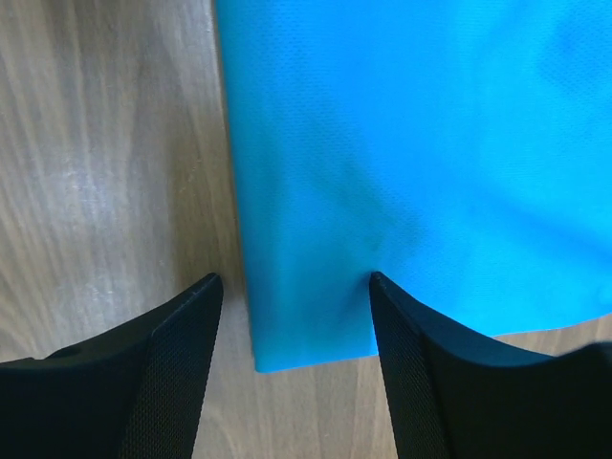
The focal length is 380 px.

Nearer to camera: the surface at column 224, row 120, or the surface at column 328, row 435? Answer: The surface at column 224, row 120
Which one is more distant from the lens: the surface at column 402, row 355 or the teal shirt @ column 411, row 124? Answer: The teal shirt @ column 411, row 124
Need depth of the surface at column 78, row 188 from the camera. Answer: Approximately 5.2 in
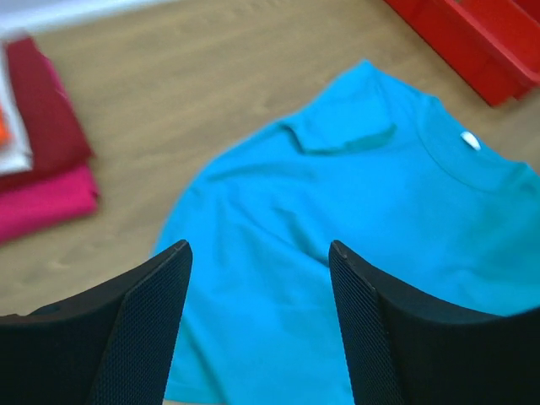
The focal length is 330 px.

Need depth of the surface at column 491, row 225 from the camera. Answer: Approximately 17.0 in
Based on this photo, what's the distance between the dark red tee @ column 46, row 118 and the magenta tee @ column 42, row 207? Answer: Approximately 3.6 in
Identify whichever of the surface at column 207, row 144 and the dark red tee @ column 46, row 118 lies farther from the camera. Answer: The surface at column 207, row 144
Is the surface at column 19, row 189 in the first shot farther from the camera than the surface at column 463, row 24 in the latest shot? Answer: No
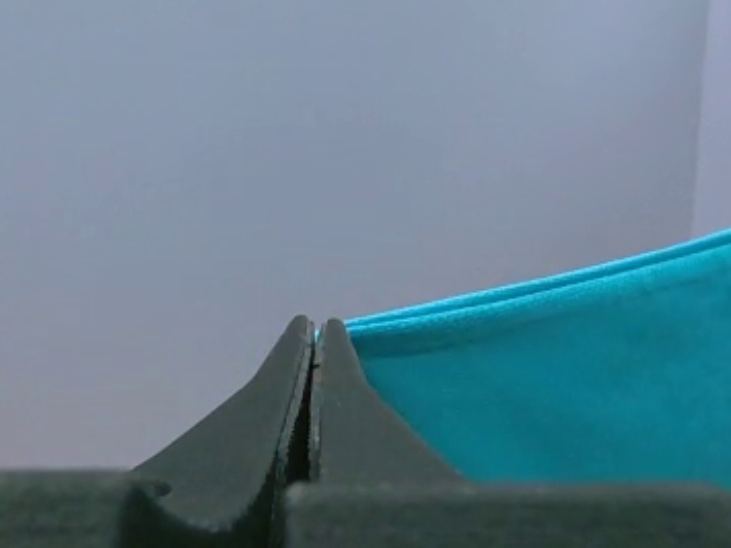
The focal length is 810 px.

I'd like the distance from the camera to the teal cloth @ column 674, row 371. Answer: Approximately 6.5 in
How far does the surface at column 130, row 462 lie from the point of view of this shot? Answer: Approximately 31.2 in
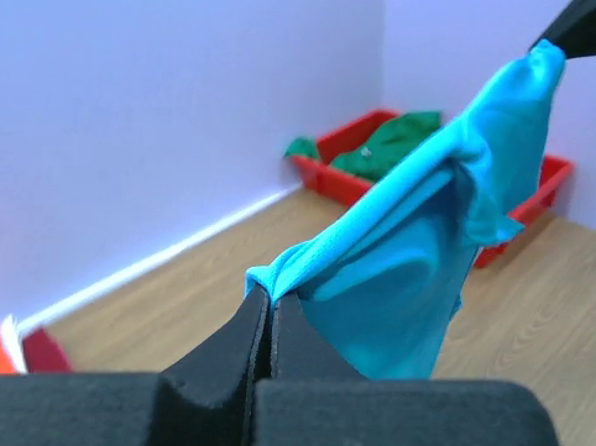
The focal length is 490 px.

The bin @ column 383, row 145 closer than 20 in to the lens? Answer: No
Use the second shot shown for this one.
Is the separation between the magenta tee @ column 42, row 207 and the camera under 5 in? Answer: No
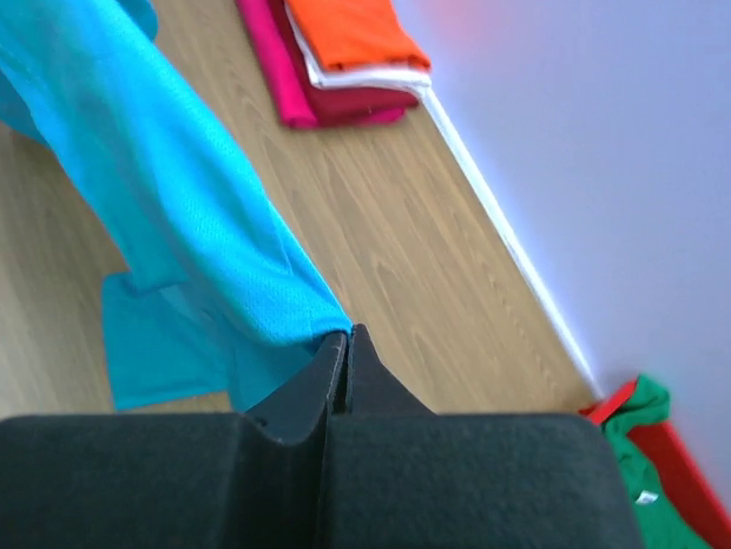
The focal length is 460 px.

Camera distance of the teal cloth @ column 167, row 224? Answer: Approximately 5.8 in
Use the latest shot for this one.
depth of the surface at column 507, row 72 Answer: Approximately 27.4 in
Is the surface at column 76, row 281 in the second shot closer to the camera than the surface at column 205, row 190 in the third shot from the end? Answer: Yes
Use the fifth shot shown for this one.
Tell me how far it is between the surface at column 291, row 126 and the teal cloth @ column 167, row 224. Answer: Approximately 22.7 in
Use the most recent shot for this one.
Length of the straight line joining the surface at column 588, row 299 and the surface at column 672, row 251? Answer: Approximately 5.7 in
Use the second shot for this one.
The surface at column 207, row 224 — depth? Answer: Approximately 14.4 in
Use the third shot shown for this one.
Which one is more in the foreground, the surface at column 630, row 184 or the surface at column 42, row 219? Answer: The surface at column 42, row 219
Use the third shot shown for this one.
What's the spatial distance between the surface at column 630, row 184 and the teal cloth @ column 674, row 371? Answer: Approximately 35.5 in
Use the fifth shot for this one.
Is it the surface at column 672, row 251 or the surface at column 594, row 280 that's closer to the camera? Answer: The surface at column 672, row 251
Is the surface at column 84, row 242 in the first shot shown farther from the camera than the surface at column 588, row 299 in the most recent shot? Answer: No
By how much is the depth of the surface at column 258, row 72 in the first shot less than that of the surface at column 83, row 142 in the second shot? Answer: 8.2 in
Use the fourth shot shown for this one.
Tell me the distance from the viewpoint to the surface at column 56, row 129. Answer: Approximately 26.0 in
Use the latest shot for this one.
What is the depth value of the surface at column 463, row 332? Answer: Approximately 26.0 in
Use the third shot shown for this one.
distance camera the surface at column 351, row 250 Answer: Approximately 33.2 in
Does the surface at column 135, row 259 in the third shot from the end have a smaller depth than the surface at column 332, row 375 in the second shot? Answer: No
